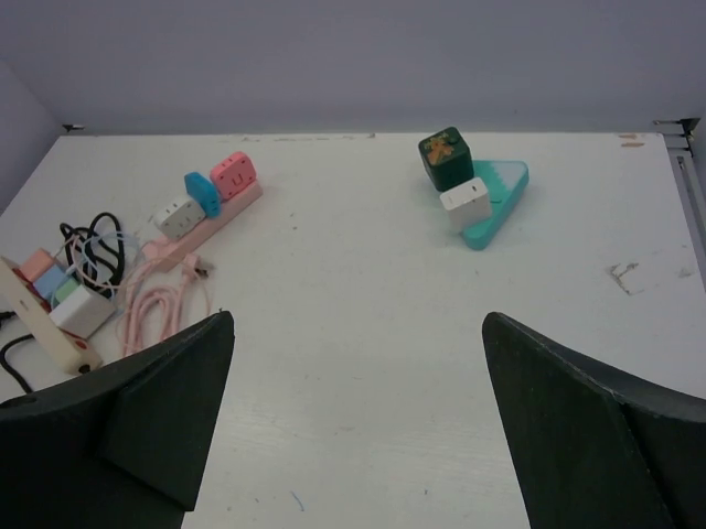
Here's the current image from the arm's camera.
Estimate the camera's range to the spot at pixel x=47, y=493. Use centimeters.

Roughly 6 centimeters from the viewpoint.

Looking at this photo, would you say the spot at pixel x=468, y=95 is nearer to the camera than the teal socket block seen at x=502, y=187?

No

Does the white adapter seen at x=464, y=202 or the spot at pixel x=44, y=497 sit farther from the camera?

The white adapter seen at x=464, y=202, I'd say.

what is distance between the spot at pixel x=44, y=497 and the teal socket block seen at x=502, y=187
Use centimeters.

Straight line: 59 centimeters.

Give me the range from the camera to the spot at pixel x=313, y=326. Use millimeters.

The spot at pixel x=313, y=326 sits about 561 millimeters away.

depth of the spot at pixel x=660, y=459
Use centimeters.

6 centimeters or so.

